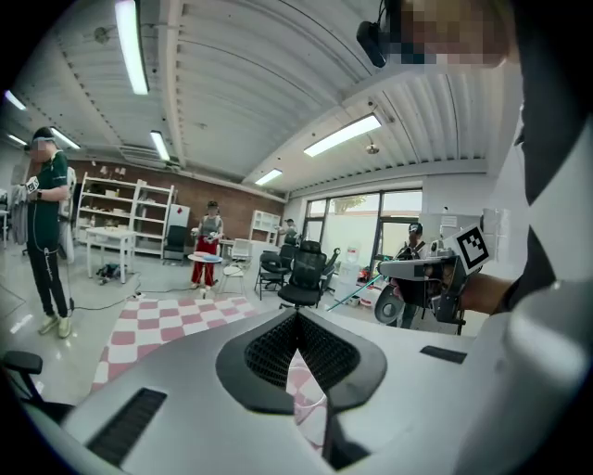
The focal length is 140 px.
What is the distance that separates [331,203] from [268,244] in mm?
2445

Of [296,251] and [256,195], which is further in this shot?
[256,195]

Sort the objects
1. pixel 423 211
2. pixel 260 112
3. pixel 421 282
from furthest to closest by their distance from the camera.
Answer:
pixel 423 211 → pixel 260 112 → pixel 421 282

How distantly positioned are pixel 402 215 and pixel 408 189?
0.575 metres

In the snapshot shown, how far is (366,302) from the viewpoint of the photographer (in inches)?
97.28

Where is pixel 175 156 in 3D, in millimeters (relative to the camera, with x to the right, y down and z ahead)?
(-3446, -2368, 2933)

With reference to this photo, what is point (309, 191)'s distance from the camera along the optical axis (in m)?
4.244

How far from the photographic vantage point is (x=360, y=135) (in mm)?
1799

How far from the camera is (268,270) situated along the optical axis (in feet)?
8.865

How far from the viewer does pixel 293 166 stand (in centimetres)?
324.8

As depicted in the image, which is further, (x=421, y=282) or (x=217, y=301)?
(x=217, y=301)

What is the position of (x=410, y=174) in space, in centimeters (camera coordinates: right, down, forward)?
(216.8, -121.2, 208.7)

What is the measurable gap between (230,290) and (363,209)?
3.509m

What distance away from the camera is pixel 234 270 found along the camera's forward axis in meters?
2.191

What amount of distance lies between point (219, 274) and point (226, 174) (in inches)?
126.16

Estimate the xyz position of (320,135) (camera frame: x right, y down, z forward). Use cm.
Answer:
(40.7, -171.4, 201.0)

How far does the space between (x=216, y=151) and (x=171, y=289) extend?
10.409 feet

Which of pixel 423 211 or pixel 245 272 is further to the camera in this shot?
pixel 245 272

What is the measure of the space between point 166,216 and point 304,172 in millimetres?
3936

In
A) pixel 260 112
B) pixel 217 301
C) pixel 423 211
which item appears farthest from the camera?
pixel 423 211

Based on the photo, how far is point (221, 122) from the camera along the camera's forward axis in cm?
186.9

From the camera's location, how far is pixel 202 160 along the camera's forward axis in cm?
325.3

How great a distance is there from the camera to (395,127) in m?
1.422
